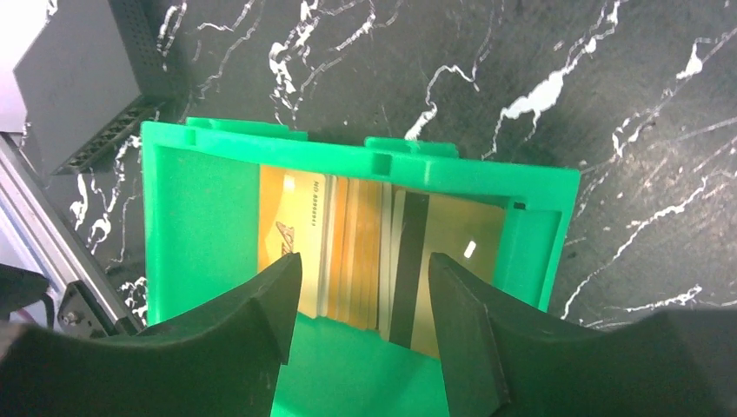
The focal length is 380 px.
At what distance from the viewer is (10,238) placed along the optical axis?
0.45 meters

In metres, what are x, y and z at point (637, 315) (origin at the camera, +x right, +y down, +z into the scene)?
(0.113, 0.044, 0.157)

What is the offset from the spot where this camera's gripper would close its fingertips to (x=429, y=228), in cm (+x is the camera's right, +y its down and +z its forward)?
(3.8, -0.9, 4.0)

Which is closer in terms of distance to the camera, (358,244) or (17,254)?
(358,244)

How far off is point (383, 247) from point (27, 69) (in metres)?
0.35

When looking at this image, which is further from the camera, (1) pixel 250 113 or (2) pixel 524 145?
(1) pixel 250 113

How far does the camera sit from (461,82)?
0.586ft

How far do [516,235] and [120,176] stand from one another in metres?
0.33

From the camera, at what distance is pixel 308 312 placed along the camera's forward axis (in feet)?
0.73

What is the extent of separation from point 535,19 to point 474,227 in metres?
0.09

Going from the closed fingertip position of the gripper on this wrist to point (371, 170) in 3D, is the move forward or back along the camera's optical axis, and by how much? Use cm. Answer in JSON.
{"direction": "back", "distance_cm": 3.1}

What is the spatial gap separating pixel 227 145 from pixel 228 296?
0.227 ft

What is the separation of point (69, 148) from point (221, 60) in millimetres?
167

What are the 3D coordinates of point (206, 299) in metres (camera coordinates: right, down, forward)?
(-0.091, 0.049, 0.211)

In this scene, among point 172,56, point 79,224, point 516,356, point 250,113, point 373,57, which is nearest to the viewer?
point 516,356

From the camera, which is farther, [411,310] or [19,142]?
[19,142]

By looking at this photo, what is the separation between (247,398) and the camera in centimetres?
8.2

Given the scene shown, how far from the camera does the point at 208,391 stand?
0.06 m

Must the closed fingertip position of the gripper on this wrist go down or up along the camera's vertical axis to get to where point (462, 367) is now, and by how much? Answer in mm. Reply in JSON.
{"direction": "down", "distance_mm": 22}

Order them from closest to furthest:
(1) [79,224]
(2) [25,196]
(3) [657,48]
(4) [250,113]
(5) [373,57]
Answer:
(3) [657,48] → (5) [373,57] → (4) [250,113] → (1) [79,224] → (2) [25,196]

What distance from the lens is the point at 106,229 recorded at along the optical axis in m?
0.35

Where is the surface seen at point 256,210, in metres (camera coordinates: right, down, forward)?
(-0.068, -0.001, 0.229)

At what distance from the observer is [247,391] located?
0.270 feet

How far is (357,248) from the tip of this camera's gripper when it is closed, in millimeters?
57

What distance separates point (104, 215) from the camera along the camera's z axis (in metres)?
0.35

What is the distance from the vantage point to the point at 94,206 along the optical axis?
1.155ft

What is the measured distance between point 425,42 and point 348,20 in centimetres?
4.7
